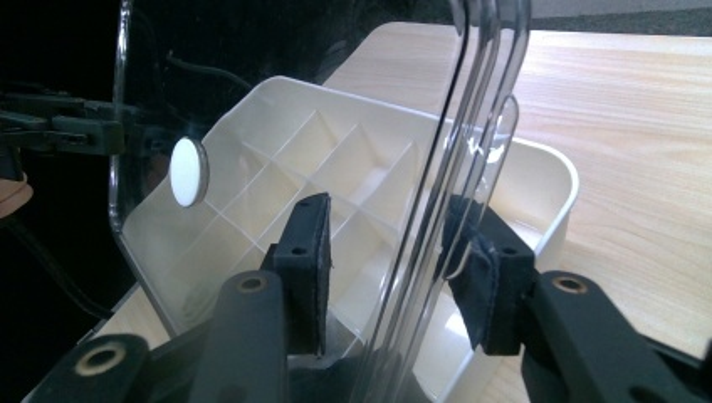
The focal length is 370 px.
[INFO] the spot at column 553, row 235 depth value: 16cm
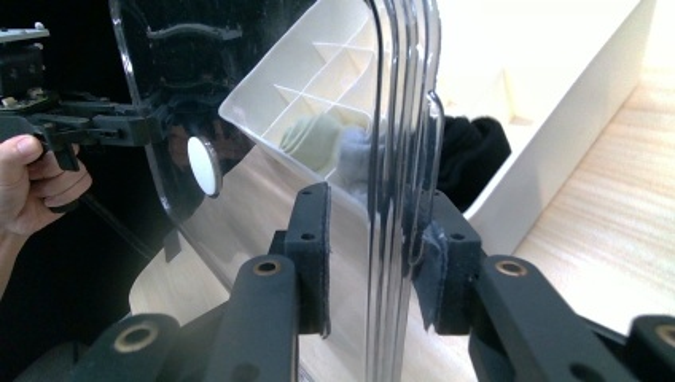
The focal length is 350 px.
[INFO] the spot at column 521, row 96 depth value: 22cm
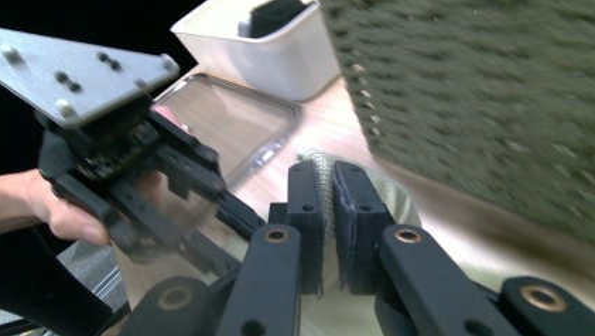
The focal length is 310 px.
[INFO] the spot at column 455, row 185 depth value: 18cm
